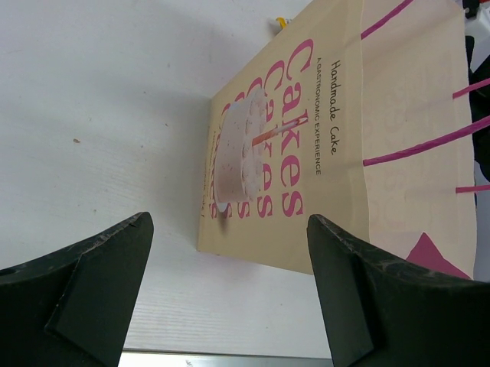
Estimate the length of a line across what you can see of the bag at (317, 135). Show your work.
Real size ≈ 26.5 cm
Opposite edges: (210, 133), (471, 138)
Size in pixels = √((471 − 210)² + (138 − 133)²) = 261 px
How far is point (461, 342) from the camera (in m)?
0.051
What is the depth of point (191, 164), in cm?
39.3
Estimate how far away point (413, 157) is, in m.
0.250
